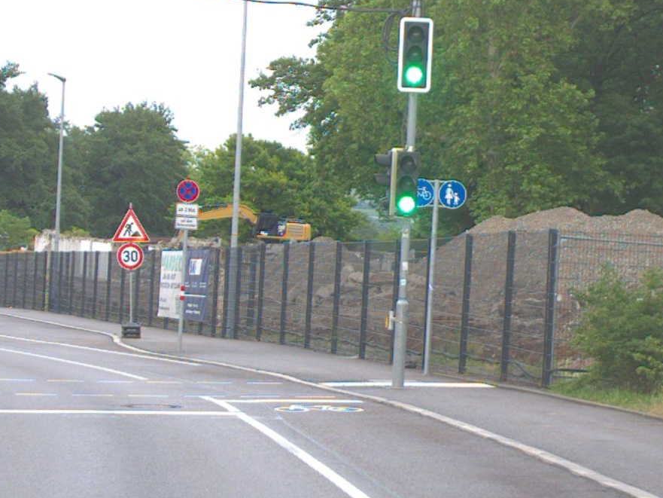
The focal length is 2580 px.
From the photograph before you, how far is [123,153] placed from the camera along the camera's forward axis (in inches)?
2271

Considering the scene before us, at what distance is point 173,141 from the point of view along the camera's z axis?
57769 millimetres

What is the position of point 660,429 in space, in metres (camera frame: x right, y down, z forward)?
(3.20, 1.74, 25.23)

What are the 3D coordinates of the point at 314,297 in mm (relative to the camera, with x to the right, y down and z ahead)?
(-331, 971, 52614)

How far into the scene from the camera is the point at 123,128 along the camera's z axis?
189 ft

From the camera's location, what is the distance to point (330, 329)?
2004 inches

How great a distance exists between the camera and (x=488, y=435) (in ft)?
79.4

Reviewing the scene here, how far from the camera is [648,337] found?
31.9m

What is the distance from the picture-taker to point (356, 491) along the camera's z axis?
60.7 feet

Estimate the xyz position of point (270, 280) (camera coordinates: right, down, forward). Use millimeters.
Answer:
(-1352, 698, 57106)

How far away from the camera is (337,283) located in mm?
50507

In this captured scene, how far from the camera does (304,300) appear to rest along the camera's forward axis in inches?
2104
